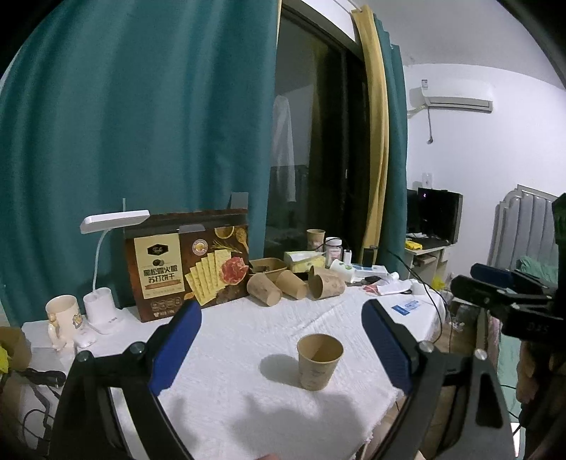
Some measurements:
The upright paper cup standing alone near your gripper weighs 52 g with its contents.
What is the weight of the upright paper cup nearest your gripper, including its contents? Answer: 52 g
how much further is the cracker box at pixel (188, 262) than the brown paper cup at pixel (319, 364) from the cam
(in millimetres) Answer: About 222 mm.
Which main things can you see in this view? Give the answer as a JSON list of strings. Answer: ["table", "paper cups", "box with food pictured on it", "desk lamp", "curtains", "window", "air conditioner", "radiator", "monitor"]
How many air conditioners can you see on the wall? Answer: Just one
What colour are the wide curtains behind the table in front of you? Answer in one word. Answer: Teal
